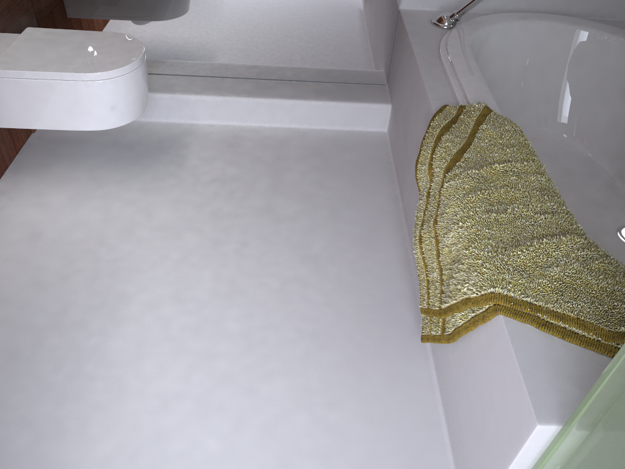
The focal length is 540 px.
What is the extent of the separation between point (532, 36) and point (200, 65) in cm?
133

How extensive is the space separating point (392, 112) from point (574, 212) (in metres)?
0.79

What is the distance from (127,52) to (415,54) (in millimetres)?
963

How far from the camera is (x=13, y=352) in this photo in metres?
1.42

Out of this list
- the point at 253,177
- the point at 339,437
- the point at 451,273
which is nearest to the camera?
the point at 451,273

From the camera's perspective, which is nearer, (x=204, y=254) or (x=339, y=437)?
(x=339, y=437)

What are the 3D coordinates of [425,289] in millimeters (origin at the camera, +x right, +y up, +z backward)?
(288, -140, -1383)

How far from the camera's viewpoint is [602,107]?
208 cm

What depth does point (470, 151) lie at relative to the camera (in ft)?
4.47

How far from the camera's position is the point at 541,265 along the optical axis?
1.05 m

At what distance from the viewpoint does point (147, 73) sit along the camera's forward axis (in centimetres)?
183

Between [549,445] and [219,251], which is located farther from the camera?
[219,251]

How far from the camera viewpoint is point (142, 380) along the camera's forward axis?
138cm

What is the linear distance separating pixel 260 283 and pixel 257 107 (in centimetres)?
91

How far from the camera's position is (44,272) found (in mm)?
1632

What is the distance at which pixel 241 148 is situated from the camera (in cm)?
217

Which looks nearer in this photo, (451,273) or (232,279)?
(451,273)

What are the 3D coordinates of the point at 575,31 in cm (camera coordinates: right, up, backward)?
(99, 77, -204)

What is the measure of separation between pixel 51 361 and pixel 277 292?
0.63 meters

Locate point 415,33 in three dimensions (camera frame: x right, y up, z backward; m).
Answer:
(0.38, 0.73, -1.98)

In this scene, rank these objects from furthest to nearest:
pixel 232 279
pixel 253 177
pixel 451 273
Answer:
pixel 253 177 > pixel 232 279 > pixel 451 273

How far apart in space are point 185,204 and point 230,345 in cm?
63

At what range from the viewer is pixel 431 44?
191 centimetres
